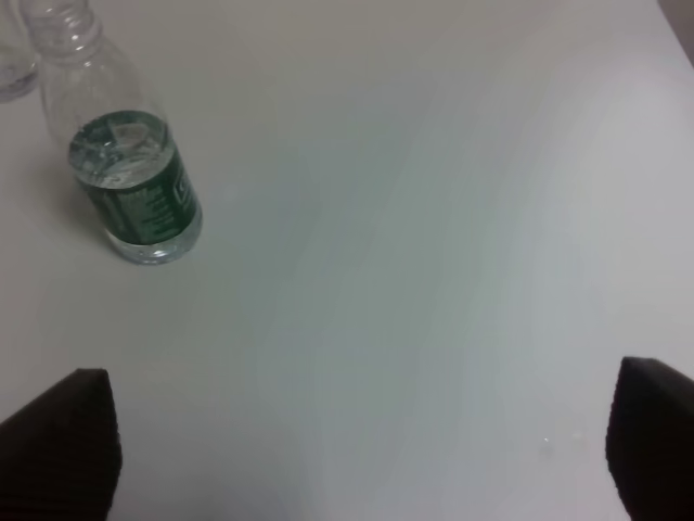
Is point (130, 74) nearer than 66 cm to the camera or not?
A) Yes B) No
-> A
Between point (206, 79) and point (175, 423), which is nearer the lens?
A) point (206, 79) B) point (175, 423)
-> B
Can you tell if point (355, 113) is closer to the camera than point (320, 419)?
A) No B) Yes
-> A
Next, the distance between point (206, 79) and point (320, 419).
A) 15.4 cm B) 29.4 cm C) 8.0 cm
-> B
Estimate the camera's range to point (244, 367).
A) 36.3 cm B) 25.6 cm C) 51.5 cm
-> A
